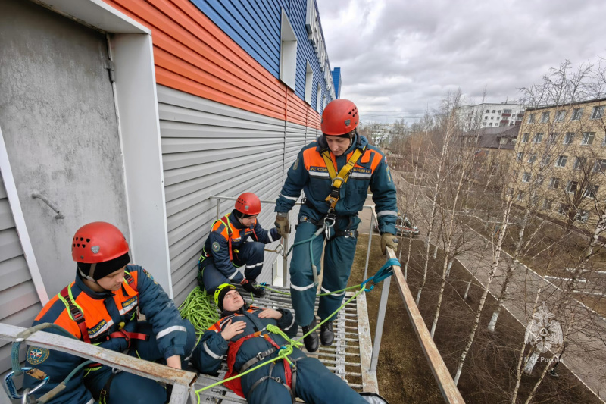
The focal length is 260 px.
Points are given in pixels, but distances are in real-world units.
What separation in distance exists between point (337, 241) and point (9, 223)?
2543mm

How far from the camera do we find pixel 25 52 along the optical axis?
1.70 m

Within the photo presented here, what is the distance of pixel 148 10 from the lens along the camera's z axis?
2.41m

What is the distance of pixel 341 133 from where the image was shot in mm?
2561

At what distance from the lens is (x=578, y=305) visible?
26.7 ft

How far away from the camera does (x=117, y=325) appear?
2104 millimetres

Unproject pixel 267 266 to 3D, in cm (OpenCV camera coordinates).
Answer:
(-114, 208, 826)

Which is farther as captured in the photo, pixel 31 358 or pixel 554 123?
pixel 554 123

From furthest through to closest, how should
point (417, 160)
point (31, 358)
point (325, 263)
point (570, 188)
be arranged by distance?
point (417, 160) > point (570, 188) > point (325, 263) > point (31, 358)

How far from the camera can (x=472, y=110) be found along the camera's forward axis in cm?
1529

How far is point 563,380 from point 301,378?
1494 cm

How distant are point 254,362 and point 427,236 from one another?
14.6 m

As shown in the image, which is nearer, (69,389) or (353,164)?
(69,389)

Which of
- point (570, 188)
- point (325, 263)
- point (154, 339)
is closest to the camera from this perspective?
point (154, 339)

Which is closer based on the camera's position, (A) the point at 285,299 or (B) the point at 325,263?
(B) the point at 325,263

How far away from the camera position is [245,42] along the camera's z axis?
191 inches

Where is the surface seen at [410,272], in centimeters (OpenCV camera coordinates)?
(773, 505, 1831)

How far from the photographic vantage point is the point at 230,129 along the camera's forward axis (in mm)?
4762

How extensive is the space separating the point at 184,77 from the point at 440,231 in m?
14.1

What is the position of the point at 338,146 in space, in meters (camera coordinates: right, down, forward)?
(0.38, -0.58, 2.68)

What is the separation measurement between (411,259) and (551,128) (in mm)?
11975

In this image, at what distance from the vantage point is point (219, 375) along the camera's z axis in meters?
2.60

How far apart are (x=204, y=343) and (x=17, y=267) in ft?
4.94
